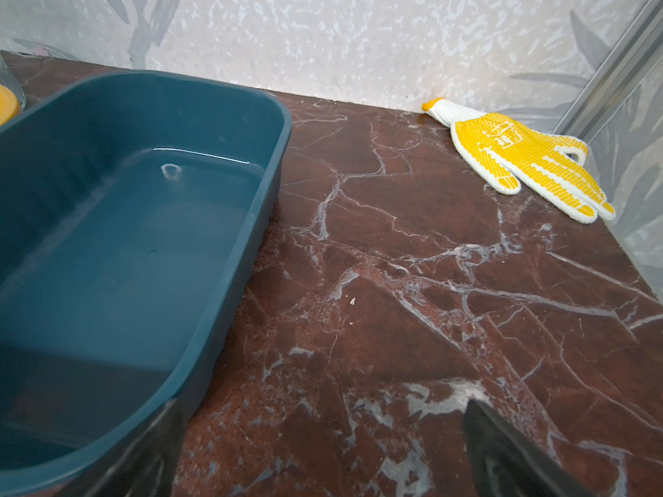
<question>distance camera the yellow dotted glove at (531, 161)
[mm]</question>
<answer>324</answer>
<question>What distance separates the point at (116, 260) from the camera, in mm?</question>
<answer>192</answer>
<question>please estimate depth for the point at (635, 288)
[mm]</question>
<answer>246</answer>
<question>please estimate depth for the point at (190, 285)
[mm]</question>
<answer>189</answer>
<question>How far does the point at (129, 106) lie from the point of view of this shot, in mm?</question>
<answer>222</answer>
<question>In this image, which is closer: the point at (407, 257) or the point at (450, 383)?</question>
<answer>point at (450, 383)</answer>
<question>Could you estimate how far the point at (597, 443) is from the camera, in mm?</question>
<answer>167</answer>
